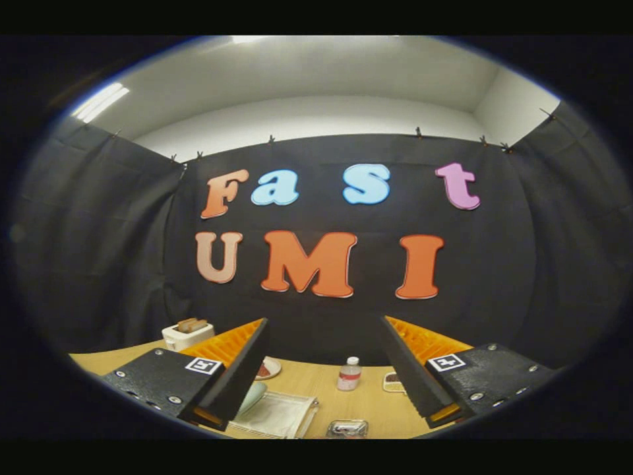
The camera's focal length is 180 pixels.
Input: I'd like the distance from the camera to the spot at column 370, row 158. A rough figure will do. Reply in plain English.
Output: From the look of it, the spot at column 370, row 158 is 27 inches from the camera.
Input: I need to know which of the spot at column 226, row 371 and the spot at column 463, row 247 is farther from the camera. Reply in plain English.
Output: As for the spot at column 226, row 371 and the spot at column 463, row 247, the farther away is the spot at column 463, row 247.
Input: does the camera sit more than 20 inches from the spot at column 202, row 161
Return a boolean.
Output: true
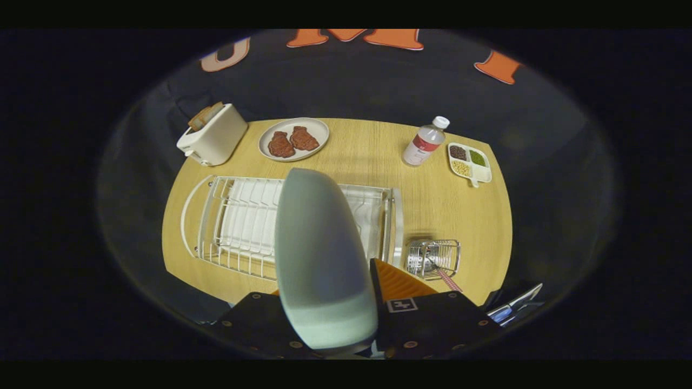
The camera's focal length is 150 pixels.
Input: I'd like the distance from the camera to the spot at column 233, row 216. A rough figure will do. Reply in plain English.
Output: From the look of it, the spot at column 233, row 216 is 13 inches from the camera.
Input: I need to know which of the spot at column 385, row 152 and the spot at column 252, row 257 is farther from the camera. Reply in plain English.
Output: As for the spot at column 385, row 152 and the spot at column 252, row 257, the farther away is the spot at column 385, row 152.
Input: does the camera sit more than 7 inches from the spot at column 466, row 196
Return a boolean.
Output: true
